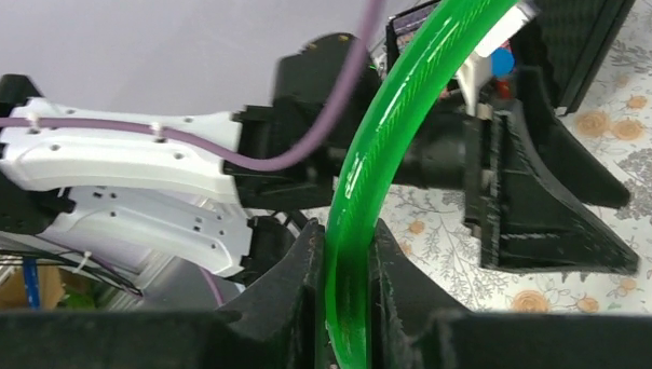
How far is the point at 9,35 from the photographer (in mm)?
602

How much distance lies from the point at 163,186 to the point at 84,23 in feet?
1.279

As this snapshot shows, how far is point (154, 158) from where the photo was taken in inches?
14.12

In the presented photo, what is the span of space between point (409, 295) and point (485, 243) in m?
0.203

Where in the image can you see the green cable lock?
(426,48)

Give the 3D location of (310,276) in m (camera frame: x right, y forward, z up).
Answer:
(-0.003, 0.097, -0.019)

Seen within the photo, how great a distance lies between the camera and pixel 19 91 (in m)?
0.381

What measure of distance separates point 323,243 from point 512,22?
19.6 cm

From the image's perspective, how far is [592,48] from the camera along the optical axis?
440 mm

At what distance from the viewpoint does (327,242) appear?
0.122 m

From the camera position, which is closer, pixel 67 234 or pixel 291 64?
pixel 291 64

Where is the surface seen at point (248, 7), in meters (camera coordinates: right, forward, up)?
(-0.122, 0.739, 0.282)

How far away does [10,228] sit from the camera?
423 millimetres

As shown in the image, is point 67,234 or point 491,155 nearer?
point 491,155

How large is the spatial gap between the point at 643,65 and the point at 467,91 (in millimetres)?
416

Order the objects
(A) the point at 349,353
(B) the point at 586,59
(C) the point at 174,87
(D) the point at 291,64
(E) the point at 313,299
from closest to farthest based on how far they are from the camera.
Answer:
(E) the point at 313,299 < (A) the point at 349,353 < (D) the point at 291,64 < (B) the point at 586,59 < (C) the point at 174,87

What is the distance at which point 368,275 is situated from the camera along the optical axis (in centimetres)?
12.0

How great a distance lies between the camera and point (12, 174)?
0.370 m
